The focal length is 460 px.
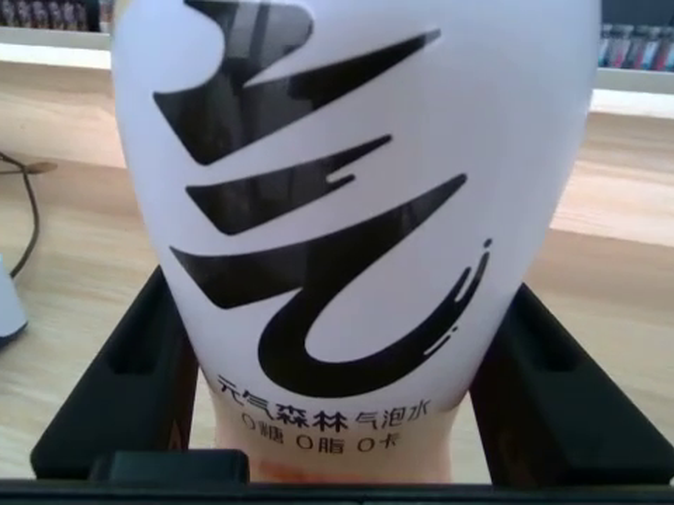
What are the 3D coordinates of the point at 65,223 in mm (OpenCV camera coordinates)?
(-300, -32, 474)

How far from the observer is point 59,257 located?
42.0cm

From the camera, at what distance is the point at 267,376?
0.247 ft

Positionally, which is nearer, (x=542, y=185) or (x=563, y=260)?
(x=542, y=185)

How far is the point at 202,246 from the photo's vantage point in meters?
0.065

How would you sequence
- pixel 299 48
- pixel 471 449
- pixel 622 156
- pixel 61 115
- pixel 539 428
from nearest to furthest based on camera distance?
1. pixel 299 48
2. pixel 539 428
3. pixel 471 449
4. pixel 622 156
5. pixel 61 115

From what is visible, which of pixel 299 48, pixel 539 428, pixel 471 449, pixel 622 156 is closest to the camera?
pixel 299 48

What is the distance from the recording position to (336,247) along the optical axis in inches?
2.44

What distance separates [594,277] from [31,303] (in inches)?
19.78

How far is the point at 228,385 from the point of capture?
0.267 ft

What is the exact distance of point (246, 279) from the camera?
0.216ft

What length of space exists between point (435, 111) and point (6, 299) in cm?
36.2

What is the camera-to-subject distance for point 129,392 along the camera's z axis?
0.072 meters

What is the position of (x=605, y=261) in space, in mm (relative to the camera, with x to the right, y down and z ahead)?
(258, 9, 466)

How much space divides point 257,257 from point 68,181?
0.611m

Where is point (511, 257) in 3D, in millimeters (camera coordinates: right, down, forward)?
(27, 1, 73)

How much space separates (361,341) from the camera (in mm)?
70

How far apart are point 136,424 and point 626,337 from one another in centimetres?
40.9

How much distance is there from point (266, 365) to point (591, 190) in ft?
1.573

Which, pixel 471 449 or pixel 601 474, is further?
pixel 471 449

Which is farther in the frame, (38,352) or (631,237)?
(631,237)

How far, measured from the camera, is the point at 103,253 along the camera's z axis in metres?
0.429
